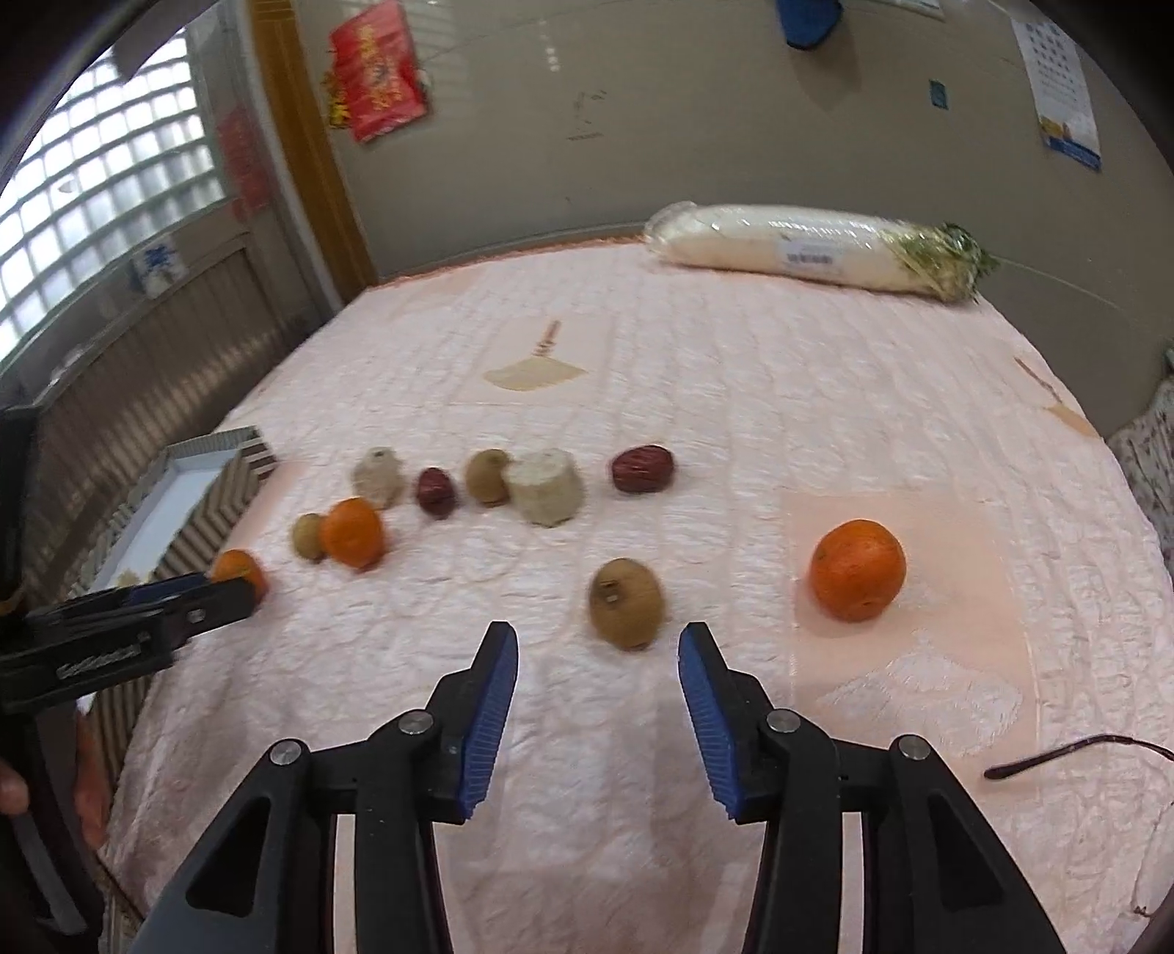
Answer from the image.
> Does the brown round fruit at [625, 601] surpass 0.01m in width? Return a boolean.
True
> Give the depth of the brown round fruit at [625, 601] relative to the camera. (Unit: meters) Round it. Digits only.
0.14
